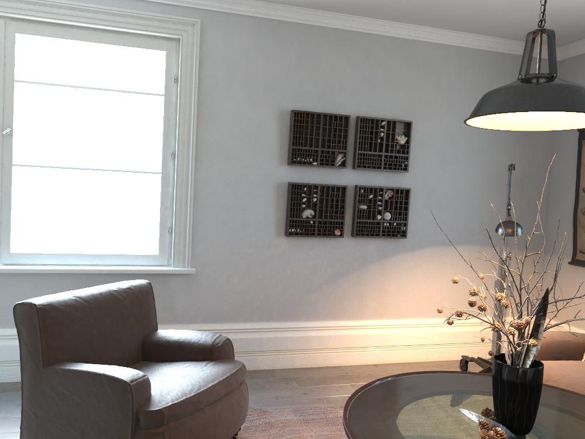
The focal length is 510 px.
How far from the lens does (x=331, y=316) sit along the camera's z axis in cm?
405

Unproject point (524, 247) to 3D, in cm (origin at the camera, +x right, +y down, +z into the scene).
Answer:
(207, 28, 452)

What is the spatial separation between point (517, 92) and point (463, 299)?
296 cm

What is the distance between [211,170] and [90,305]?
1.46 meters

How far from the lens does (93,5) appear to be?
11.2 feet

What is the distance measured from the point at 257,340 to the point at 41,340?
1.80 m

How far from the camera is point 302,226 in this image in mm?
3879

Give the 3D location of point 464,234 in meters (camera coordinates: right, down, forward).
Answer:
(1.47, 0.15, 4.34)

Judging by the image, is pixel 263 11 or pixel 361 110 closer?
pixel 263 11

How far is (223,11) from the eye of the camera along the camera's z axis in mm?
3684

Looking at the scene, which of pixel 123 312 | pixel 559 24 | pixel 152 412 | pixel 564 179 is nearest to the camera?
pixel 152 412

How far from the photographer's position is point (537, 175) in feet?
14.8

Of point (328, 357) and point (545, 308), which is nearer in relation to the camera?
point (545, 308)

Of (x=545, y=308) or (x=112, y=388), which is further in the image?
(x=112, y=388)

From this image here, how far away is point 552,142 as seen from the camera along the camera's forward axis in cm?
454

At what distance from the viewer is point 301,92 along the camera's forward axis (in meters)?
3.88

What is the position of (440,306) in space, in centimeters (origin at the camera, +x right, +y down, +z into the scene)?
(126, 77, 432)

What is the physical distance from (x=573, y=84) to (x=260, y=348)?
113 inches

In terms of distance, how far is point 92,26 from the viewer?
3.47 m

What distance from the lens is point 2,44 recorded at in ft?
11.0

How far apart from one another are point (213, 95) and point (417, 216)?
191 cm

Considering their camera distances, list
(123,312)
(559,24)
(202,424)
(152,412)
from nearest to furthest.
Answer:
(152,412), (202,424), (123,312), (559,24)

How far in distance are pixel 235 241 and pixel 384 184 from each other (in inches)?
51.0
